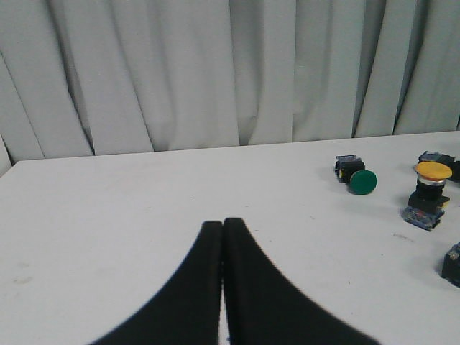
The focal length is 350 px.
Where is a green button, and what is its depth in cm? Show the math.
Position in the image: (357, 177)
Endpoints: (349, 182), (376, 182)
Size in pixels = 376 − 349 = 27 px
Physical size ≈ 3.8 cm
Depth = focal length × physical size / size in pixels = 350 × 3.8 / 27 = 49.3 cm
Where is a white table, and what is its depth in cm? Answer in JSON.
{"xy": [108, 216], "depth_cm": 52.8}
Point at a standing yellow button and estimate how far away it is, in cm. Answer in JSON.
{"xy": [429, 195], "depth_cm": 44.6}
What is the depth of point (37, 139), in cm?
66.3
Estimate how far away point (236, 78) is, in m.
0.635
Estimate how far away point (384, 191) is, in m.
0.580
